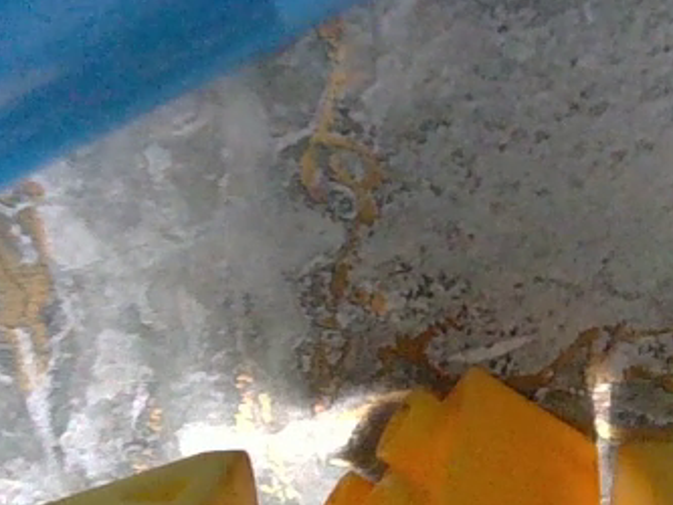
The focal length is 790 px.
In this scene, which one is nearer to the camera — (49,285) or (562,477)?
(562,477)

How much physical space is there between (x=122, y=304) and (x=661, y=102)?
72mm

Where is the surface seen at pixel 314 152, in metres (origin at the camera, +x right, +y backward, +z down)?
(-0.002, -0.092, -0.012)

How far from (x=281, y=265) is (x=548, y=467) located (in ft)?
0.128

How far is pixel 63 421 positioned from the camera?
118mm

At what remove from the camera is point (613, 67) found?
7.9 centimetres

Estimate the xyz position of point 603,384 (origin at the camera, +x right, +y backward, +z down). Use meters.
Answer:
(0.032, -0.094, 0.016)

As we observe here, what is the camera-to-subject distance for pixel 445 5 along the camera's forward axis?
81mm

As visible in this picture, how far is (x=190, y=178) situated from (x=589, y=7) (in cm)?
5.0

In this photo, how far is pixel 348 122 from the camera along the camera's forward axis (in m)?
0.089

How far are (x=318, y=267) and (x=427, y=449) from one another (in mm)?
25

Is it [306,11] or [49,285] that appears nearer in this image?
[306,11]

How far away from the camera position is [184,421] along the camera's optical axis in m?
0.113

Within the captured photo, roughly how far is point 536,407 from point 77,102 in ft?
0.216

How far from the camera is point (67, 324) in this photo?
0.111m

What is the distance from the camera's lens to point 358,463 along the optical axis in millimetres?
108

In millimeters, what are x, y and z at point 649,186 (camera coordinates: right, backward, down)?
(34, -83, -7)

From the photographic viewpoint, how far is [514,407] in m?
0.093

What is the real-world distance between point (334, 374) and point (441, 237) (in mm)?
24

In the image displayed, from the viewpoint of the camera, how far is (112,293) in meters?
0.107
